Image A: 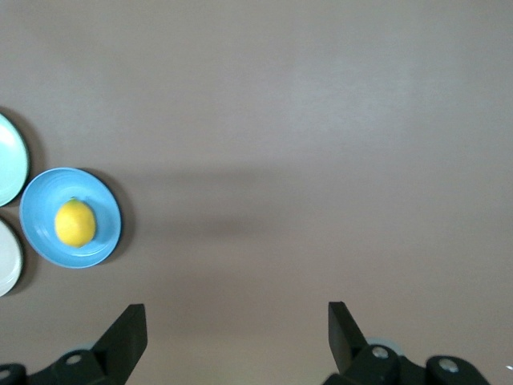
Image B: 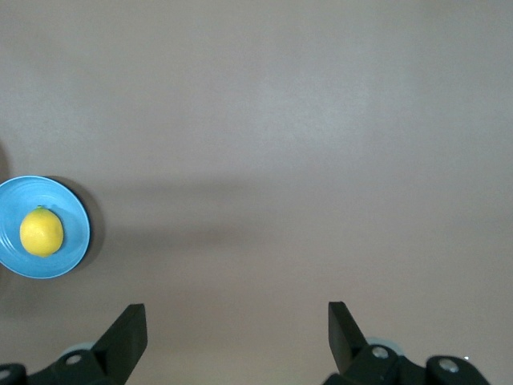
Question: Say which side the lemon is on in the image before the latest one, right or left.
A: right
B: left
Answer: B

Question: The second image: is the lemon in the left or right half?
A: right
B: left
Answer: B

